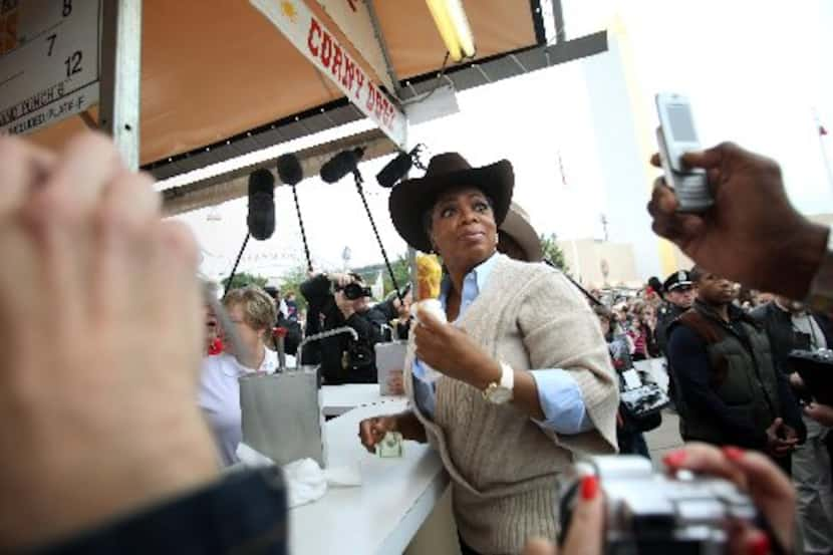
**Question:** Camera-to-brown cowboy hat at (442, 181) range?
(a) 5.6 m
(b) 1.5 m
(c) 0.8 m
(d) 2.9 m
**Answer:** (b)

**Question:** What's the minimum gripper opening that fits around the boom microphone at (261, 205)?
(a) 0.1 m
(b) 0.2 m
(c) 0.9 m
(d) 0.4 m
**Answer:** (a)

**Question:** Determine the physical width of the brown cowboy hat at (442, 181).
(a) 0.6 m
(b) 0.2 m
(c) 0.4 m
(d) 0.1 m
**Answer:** (c)

